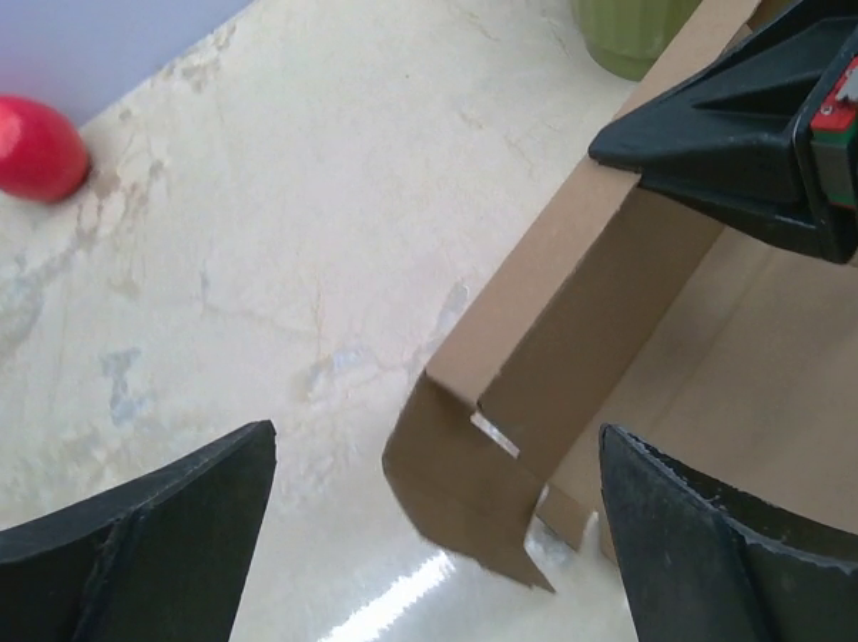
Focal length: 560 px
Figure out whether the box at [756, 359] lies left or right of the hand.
Right

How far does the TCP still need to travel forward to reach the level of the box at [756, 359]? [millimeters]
Roughly 109 millimetres

